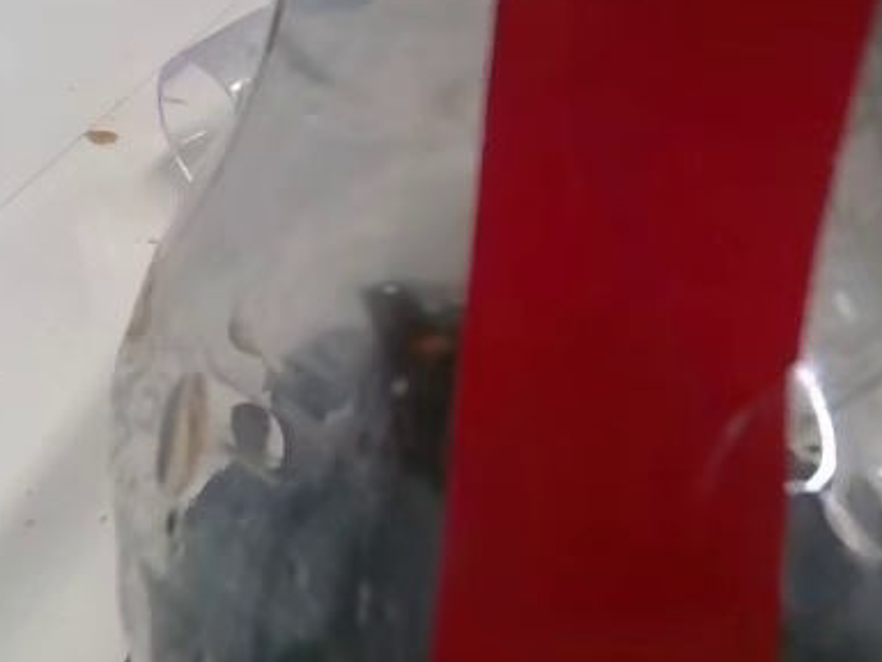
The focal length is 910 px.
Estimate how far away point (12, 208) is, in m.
0.329
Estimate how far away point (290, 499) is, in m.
0.095
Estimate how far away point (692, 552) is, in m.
0.069
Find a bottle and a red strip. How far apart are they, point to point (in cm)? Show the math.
Bottle: at (641, 509), depth: about 6.9 cm
Red strip: at (681, 49), depth: about 6.4 cm
Difference in the image plane: about 3.4 cm
Depth difference = 6.9 - 6.4 = 0.5 cm
Distance = sqrt(difference in the image plane^2 + depth difference^2) = sqrt(3.4^2 + 0.5^2) = 3.4 cm
